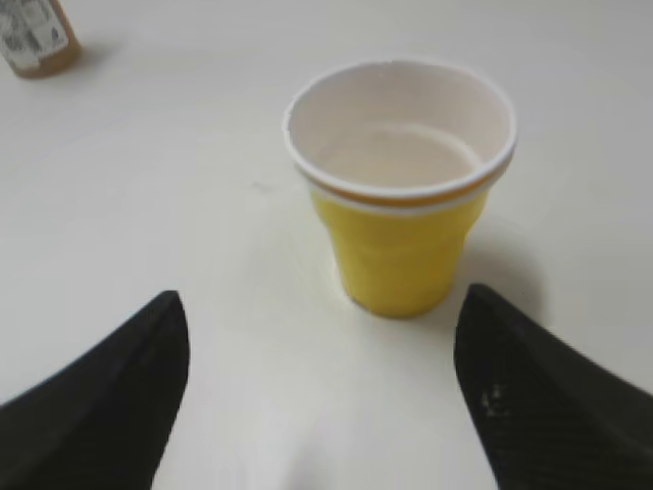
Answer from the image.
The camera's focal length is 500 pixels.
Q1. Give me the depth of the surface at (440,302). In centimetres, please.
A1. 20.0 centimetres, roughly.

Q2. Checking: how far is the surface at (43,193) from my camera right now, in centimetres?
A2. Roughly 26.9 centimetres from the viewpoint.

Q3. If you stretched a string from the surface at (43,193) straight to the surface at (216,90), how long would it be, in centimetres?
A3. The distance is about 11.8 centimetres.

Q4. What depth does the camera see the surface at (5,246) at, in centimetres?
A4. The camera is 24.4 centimetres from the surface at (5,246).

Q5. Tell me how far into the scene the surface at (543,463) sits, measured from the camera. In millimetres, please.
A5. Roughly 82 millimetres from the viewpoint.

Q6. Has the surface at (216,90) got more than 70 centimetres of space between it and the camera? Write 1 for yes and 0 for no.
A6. 0

